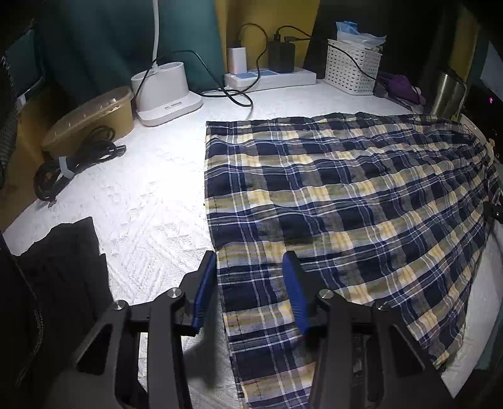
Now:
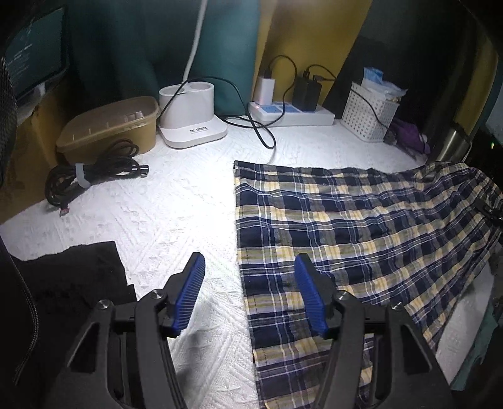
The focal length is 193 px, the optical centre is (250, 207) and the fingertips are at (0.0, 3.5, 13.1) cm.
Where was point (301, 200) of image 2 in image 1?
[278, 146]
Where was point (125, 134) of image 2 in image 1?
[101, 120]
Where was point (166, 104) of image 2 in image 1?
[138, 87]
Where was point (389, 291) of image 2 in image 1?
[399, 238]
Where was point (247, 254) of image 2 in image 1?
[215, 204]
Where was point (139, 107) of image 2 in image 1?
[113, 96]
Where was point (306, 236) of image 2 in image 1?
[285, 179]
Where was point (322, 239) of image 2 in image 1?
[304, 181]
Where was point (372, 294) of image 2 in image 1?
[377, 242]
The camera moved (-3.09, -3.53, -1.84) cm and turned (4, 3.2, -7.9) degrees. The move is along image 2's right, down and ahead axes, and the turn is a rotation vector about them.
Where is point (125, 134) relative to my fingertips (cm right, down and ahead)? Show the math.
In image 1: (101, 120)
Lens distortion: too large to triangulate
Depth by eye ≈ 19.2 cm
Right of the camera ≈ -15.5 cm
Down from the camera ≈ -9.1 cm
Offset = (right, down, depth) - fingertips = (-15.5, -9.1, 19.2) - (0.0, 3.5, 13.1) = (-15.5, -12.6, 6.1) cm
Is that point where the fingertips would close? no
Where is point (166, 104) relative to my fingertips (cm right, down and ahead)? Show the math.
In image 1: (138, 87)
Lens distortion: too large to triangulate
Depth by eye ≈ 23.3 cm
Right of the camera ≈ -12.3 cm
Down from the camera ≈ -15.0 cm
Offset = (right, down, depth) - fingertips = (-12.3, -15.0, 23.3) - (0.0, 3.5, 13.1) = (-12.3, -18.5, 10.2) cm
Is that point where the fingertips would close? no
